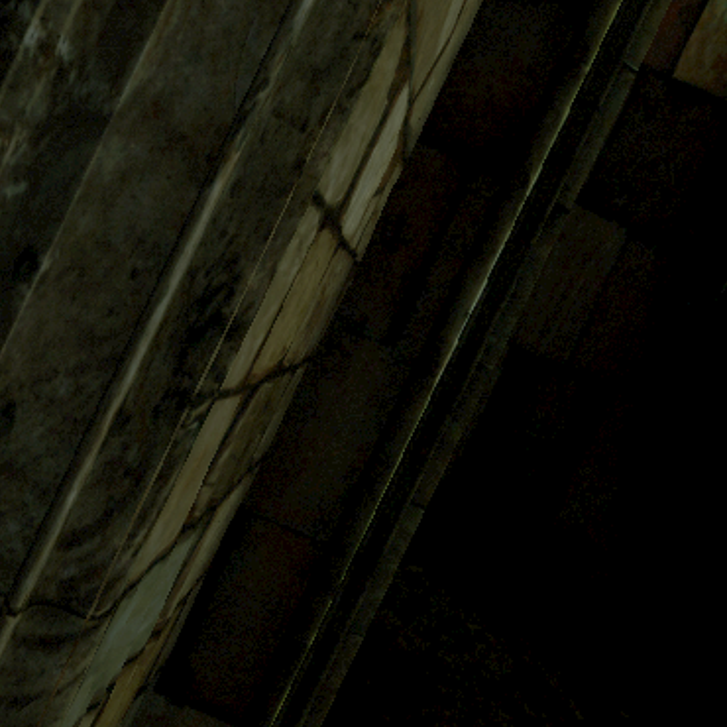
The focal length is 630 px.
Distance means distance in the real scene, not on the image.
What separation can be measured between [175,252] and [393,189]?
132 centimetres

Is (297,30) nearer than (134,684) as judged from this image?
Yes

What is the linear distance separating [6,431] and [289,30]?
64cm

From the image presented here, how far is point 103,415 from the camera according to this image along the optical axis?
2.81 ft

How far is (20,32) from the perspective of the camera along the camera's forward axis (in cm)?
69

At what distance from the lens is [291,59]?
33.0 inches

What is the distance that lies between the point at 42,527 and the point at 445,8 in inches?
49.5

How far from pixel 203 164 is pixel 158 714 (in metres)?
2.00

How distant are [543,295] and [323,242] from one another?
3.70m

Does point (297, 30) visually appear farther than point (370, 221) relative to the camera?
No

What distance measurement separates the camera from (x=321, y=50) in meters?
0.85

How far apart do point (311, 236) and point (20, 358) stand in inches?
19.7

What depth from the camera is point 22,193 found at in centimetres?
76

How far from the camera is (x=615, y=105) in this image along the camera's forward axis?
2094 millimetres

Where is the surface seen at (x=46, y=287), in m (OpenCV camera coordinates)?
(-0.39, -0.10, 0.80)

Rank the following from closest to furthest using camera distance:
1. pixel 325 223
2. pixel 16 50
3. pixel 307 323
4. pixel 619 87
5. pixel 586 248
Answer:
1. pixel 16 50
2. pixel 325 223
3. pixel 307 323
4. pixel 619 87
5. pixel 586 248

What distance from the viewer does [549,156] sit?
79.5 inches

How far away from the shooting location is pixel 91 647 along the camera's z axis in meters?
0.94

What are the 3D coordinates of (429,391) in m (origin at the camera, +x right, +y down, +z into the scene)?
(0.22, 0.09, 2.02)

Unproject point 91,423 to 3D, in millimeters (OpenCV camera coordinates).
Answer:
(-355, 77, 860)

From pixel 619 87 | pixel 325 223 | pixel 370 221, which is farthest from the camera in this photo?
pixel 619 87

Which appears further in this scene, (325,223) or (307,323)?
(307,323)

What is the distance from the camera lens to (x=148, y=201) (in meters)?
0.84
